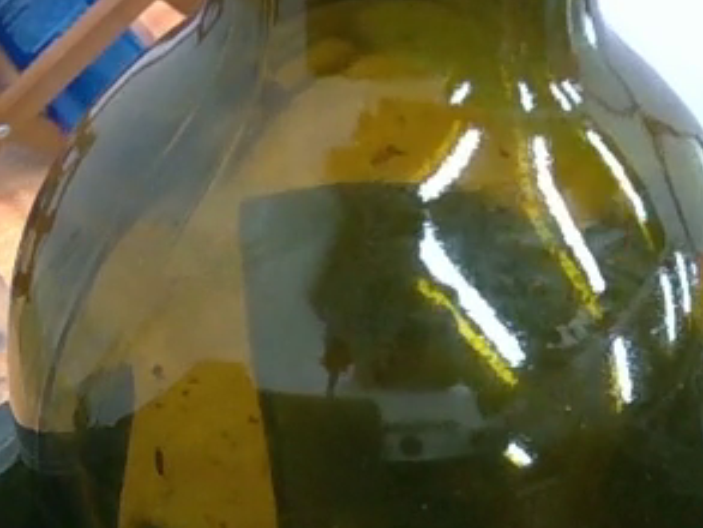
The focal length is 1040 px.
camera to the point at (442, 409) distance pls
Give it in centimeters. No need to be exact.

8 cm

Estimate, in the real 3D scene, the distance from the point at (531, 469) to the point at (428, 370). Give it in centimeters. No need to be exact.

1 cm

How far from the camera would you say the point at (346, 452) is? Give it in centimeters. No need to be exact.

8 cm

Depth of the point at (428, 370) from the viewer? Give it in centimeters. No need to be exact.

8 cm

Tell me the distance between the camera and the point at (363, 200). Give it in centimeters. No need to be exact.

8 cm

What's the z-distance of the point at (181, 370) from the camera? Give it in centimeters. No need to be exact.

8 cm

